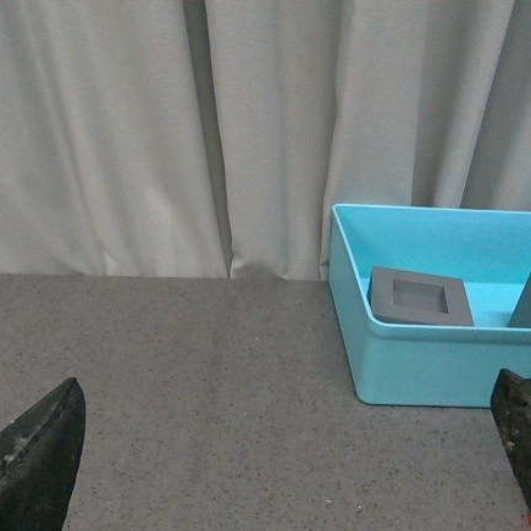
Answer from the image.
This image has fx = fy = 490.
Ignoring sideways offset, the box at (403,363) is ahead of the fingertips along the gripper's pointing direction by 26 cm.
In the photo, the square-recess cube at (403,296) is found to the right of the gripper.
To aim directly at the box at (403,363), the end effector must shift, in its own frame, down.
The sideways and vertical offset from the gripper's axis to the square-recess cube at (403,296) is 16 cm right and 17 cm down.
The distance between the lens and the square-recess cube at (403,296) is 49 cm.
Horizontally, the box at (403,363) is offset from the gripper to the right.
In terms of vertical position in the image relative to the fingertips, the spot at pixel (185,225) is further up.
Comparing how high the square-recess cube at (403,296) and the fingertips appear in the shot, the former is higher.
